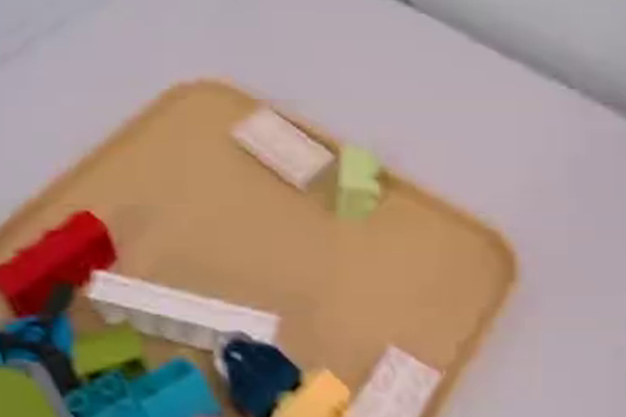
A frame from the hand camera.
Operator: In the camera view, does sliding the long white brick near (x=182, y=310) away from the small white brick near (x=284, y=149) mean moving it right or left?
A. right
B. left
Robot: B
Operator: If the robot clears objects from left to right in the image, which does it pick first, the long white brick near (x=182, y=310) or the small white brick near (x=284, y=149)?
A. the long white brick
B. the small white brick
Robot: A
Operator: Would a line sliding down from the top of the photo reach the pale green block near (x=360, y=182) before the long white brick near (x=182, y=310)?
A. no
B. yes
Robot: B
